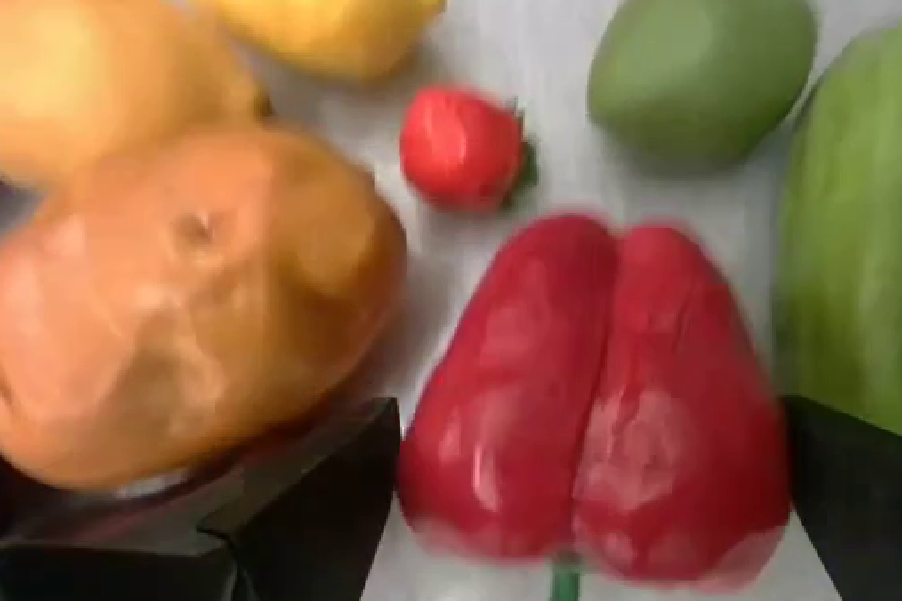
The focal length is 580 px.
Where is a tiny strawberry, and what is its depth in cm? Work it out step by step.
Position in the image: (463, 146)
Edges: (401, 135), (522, 166)
Apparent span = √((522 - 401)² + (166 - 135)²) = 125 px
Physical span ≈ 3.0 cm
Distance from the camera = focal length × physical span / apparent span = 580 × 3.0 / 125 = 13.9 cm
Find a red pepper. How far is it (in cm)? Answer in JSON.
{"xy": [602, 409], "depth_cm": 8.5}
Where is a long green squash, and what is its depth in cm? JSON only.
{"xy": [893, 232], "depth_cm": 11.5}
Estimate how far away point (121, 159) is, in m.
0.11
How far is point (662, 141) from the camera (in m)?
0.14
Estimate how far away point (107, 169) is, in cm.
10.9
